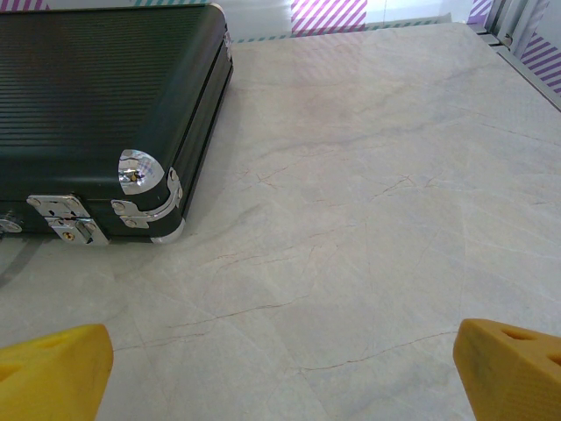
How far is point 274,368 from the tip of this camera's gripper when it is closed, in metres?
0.07

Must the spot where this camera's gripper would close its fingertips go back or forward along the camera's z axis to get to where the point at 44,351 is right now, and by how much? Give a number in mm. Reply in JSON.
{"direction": "back", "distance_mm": 18}

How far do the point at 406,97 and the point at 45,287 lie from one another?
29.8 centimetres

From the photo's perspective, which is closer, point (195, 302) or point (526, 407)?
point (526, 407)

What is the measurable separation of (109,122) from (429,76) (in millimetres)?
277

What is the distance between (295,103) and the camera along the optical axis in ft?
0.98

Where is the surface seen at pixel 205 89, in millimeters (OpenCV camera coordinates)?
(-48, -83, 233)

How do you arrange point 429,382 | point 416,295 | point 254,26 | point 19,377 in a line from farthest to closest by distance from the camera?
point 254,26, point 416,295, point 429,382, point 19,377

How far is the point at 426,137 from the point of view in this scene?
0.26 metres

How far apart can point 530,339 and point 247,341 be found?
120 mm

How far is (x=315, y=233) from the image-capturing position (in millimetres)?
206

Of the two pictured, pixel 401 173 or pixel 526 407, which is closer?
pixel 526 407

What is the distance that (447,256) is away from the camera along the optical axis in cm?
19.1

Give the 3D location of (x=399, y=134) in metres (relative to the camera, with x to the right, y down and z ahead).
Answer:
(0.094, -0.059, 0.262)

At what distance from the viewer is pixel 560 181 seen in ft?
0.73

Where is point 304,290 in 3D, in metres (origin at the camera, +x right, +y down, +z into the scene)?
(0.015, 0.042, 0.183)

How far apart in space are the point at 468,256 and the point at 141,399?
0.18 metres

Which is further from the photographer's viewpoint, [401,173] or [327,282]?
[401,173]

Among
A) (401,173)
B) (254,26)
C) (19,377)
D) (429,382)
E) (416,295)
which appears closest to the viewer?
(19,377)

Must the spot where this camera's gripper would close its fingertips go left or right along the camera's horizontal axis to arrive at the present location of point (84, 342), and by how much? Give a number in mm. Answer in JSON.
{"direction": "left", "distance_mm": 48}

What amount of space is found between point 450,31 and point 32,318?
453mm

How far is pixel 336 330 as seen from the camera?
0.17m

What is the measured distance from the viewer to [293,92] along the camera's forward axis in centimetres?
31.0

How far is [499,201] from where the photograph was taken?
0.21 meters

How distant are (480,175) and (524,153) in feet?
0.14

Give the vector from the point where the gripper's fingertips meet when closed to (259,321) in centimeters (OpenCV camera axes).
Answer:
(-1.0, 2.0, 8.0)

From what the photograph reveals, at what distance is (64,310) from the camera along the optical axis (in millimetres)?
183
